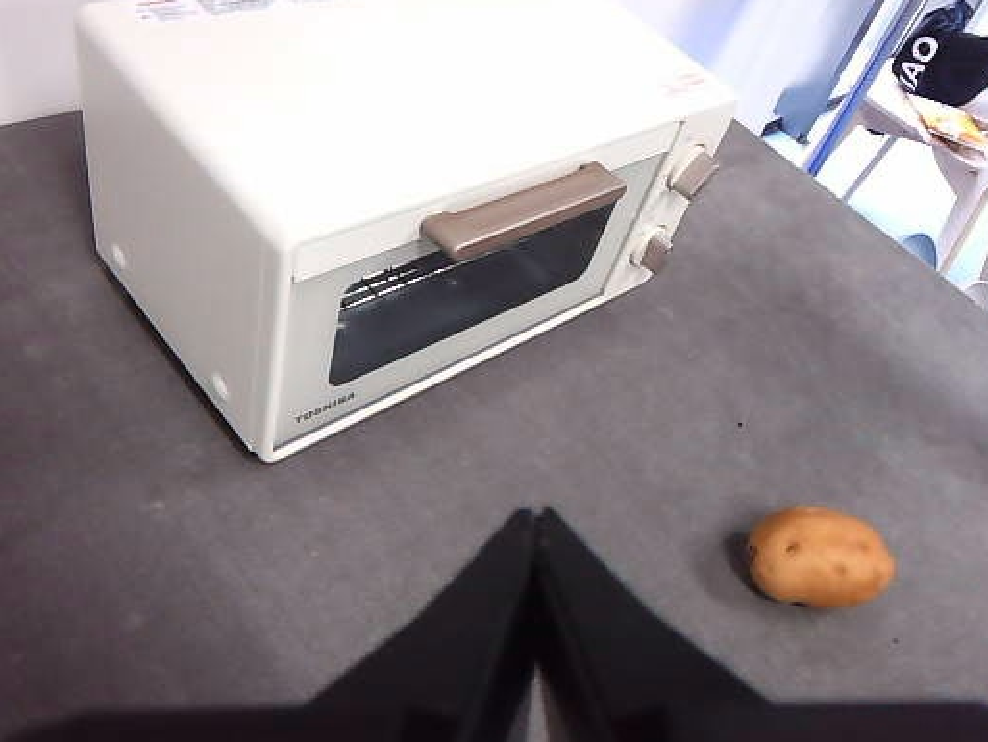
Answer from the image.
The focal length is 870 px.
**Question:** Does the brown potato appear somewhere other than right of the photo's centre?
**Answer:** no

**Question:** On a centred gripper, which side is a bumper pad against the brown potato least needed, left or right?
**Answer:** left

